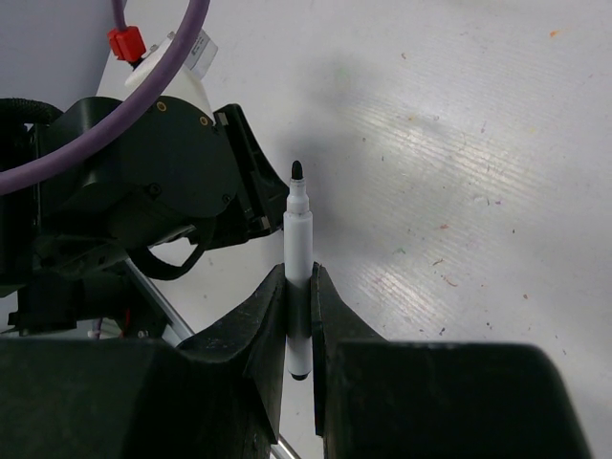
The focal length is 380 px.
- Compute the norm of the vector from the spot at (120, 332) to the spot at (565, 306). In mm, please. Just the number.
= 523
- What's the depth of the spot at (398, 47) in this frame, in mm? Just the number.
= 319
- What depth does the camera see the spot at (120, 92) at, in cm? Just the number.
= 56.9
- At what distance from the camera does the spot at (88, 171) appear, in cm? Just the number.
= 13.3
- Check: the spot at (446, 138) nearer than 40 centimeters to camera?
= yes
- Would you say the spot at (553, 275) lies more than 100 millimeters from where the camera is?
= yes
